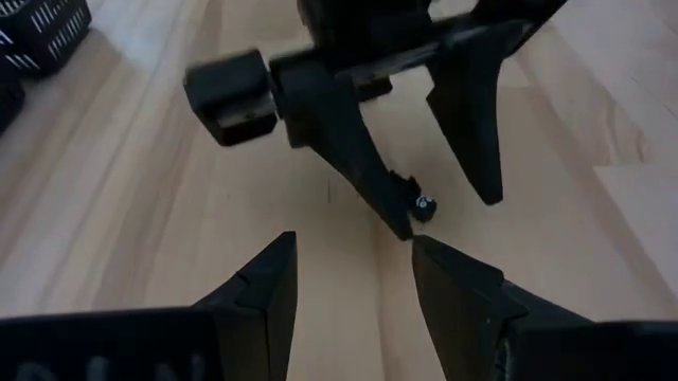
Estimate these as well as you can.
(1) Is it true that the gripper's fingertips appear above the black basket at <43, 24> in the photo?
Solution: no
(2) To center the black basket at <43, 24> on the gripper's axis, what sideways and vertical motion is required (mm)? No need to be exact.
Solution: left 247 mm; up 89 mm
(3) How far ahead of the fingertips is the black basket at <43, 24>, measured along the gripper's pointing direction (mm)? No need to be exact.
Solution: about 201 mm
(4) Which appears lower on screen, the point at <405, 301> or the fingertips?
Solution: the point at <405, 301>
